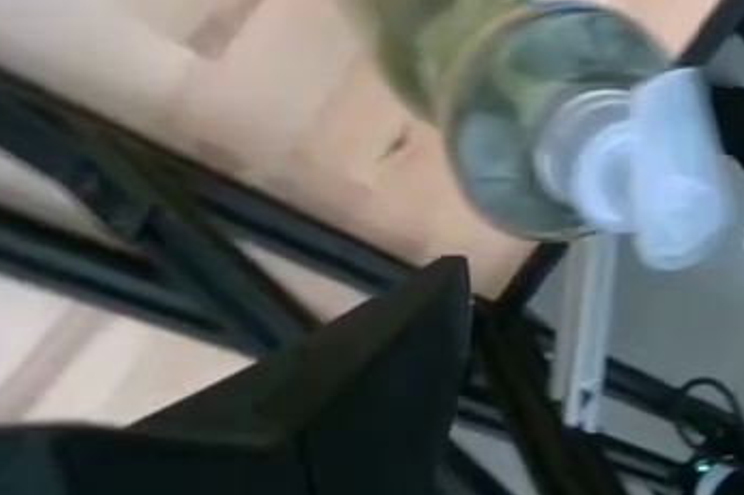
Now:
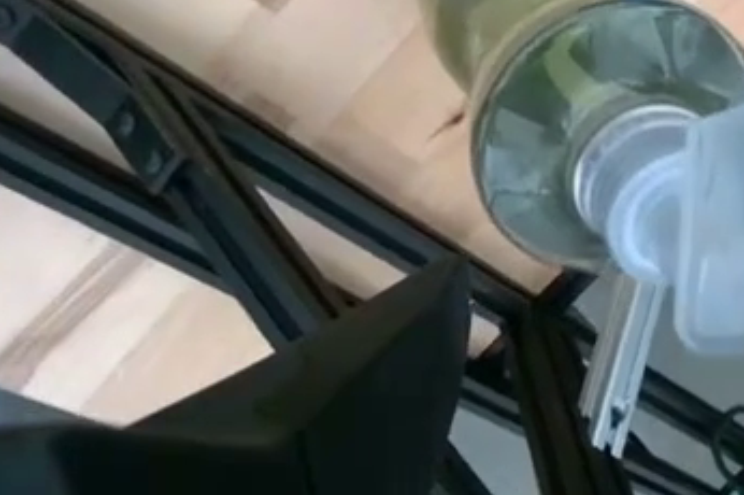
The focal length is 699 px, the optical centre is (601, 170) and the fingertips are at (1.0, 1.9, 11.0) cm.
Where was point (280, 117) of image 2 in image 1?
[230, 161]
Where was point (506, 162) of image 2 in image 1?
[480, 154]
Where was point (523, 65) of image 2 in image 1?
[482, 74]
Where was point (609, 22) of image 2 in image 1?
[545, 31]
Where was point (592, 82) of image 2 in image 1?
[541, 81]
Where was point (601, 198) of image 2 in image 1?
[564, 170]
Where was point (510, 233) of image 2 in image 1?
[491, 217]
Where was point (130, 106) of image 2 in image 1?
[89, 164]
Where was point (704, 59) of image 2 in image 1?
[627, 49]
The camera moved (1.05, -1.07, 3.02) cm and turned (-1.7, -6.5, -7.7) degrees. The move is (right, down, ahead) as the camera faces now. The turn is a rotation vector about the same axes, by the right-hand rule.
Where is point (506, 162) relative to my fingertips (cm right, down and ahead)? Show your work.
In image 1: (480, 154)
Lens distortion: small
Without the rotation = (480, 154) rotated by (1.7, 6.5, 7.7) degrees = (565, 123)
Disparity in x = 565 - 506 = 59 px
Pixels from centre = 565 - 601 = -36 px
Depth = (focal length * move right - pixels from centre * move ahead) / disparity = (699 * 1.05 - (-36) * 3.02) / 59 = (733.95 - (-108.72)) / 59 = 842.67 / 59 = 14.3 cm
Right of the camera = (x - centre x) * depth / focal length = (506 - 601) * 14.3 / 699 = -1.9 cm
Down from the camera = (y - centre y) * depth / focal length = (162 - 170) * 14.3 / 699 = -0.2 cm
From the fingertips = (right, down, depth) - fingertips = (-1.9, -0.2, 14.3) - (1.0, 1.9, 11.0) = (-2.9, -2.1, 3.3) cm
Between the fingers? no
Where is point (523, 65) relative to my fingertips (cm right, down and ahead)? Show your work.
In image 1: (482, 74)
Lens distortion: small
Without the rotation = (482, 74) rotated by (1.7, 6.5, 7.7) degrees = (577, 44)
Disparity in x = 577 - 523 = 54 px
Pixels from centre = 577 - 601 = -24 px
Depth = (focal length * move right - pixels from centre * move ahead) / disparity = (699 * 1.05 - (-24) * 3.02) / 54 = (733.95 - (-72.48)) / 54 = 806.43 / 54 = 14.9 cm
Right of the camera = (x - centre x) * depth / focal length = (523 - 601) * 14.9 / 699 = -1.7 cm
Down from the camera = (y - centre y) * depth / focal length = (65 - 170) * 14.9 / 699 = -2.2 cm
From the fingertips = (right, down, depth) - fingertips = (-1.7, -2.2, 14.9) - (1.0, 1.9, 11.0) = (-2.7, -4.1, 3.9) cm
Between the fingers? no
